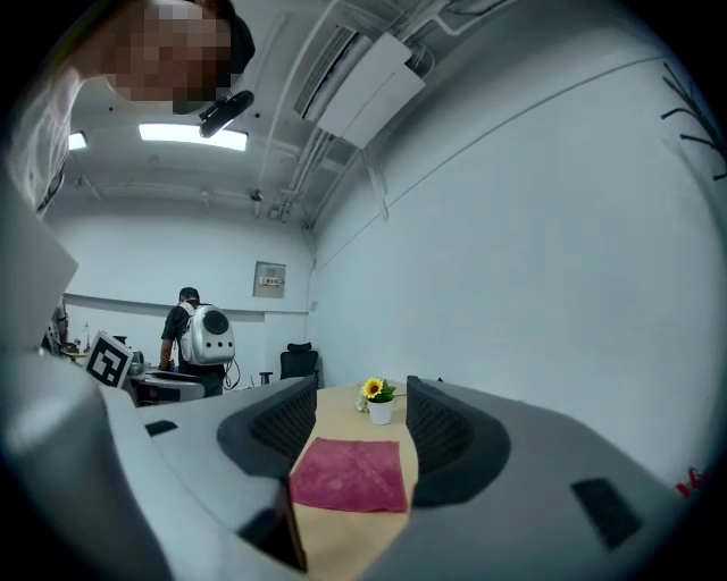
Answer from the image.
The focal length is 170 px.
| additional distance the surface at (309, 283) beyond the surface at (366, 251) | 1.1 m |
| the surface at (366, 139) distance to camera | 1.3 m |
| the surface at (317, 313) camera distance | 2.4 m |
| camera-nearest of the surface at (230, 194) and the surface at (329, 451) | The surface at (329, 451) |
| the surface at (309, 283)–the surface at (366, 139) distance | 2.1 m |
